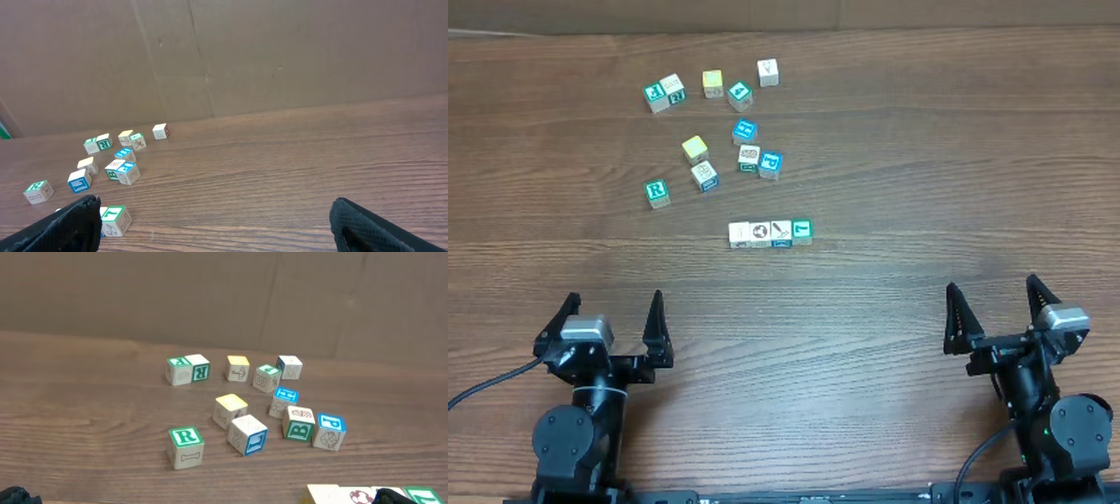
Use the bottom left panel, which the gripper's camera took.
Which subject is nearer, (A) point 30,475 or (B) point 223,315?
(A) point 30,475

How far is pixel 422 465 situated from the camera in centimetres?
39.8

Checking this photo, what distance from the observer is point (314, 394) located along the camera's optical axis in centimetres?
51.5

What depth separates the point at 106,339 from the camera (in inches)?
22.91

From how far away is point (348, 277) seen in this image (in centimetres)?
59.3

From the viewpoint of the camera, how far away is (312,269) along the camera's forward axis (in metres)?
0.579

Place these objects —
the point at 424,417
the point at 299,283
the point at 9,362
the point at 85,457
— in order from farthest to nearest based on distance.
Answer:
1. the point at 299,283
2. the point at 424,417
3. the point at 9,362
4. the point at 85,457

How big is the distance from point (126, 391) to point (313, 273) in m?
0.371

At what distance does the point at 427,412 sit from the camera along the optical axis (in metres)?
0.519

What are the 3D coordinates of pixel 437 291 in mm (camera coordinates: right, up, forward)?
(377, 152, 625)

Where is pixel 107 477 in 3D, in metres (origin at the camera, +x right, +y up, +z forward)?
(-0.112, -0.096, 0.307)

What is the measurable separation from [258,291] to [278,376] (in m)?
0.175

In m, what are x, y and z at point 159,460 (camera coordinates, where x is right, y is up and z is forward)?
(-0.067, -0.087, 0.338)

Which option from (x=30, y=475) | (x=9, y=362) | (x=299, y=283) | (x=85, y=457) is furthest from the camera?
(x=299, y=283)

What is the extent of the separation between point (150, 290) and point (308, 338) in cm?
30.5

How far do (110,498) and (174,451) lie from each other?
0.074m

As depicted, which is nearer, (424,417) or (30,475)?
(30,475)

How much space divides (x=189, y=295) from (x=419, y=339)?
45.1 centimetres

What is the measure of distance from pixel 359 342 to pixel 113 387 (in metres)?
0.470

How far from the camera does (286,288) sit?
0.591 meters

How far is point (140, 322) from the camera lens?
59.4 cm

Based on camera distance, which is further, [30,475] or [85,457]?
[85,457]

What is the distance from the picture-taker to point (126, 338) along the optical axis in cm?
60.6
